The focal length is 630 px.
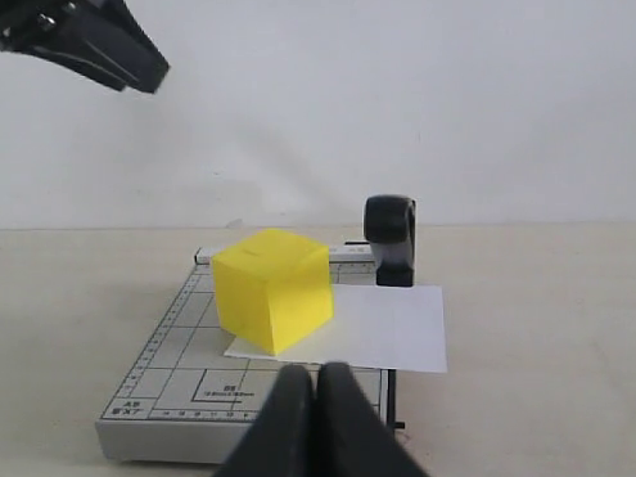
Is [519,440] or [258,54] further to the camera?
[258,54]

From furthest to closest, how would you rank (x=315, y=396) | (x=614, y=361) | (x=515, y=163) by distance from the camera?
(x=515, y=163) > (x=614, y=361) > (x=315, y=396)

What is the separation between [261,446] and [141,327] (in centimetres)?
48.4

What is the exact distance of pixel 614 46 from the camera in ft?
1.927

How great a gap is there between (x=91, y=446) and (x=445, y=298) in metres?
0.302

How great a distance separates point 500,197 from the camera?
2.190 feet

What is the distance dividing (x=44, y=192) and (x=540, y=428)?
59.7cm

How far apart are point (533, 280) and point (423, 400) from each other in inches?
7.59

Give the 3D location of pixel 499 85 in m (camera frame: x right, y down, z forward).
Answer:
(0.175, -0.148, 0.616)

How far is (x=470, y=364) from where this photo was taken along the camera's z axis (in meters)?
0.466

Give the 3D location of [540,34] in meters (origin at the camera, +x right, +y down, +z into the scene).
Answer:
(0.206, -0.189, 0.591)

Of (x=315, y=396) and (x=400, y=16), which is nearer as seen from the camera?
(x=315, y=396)

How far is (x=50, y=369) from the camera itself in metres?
0.502

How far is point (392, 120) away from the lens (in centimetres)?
64.6

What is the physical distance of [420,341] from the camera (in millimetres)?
433

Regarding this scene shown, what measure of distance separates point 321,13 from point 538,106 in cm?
22.9

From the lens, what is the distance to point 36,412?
45.6 cm

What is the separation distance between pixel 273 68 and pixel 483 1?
0.210m

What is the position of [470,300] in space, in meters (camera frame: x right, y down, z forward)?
(0.131, 0.053, 0.545)

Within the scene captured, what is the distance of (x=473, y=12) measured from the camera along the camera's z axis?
0.590m

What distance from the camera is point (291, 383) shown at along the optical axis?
0.106 meters

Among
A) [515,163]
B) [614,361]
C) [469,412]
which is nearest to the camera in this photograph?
[469,412]

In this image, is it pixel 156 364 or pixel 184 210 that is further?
pixel 184 210
